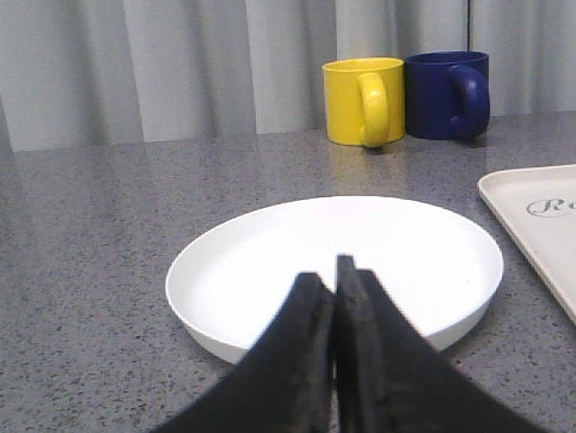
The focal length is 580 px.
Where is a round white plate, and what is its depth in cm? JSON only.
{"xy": [439, 264], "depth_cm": 34.9}
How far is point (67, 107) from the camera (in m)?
0.702
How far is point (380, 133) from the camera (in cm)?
57.4
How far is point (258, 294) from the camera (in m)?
0.337
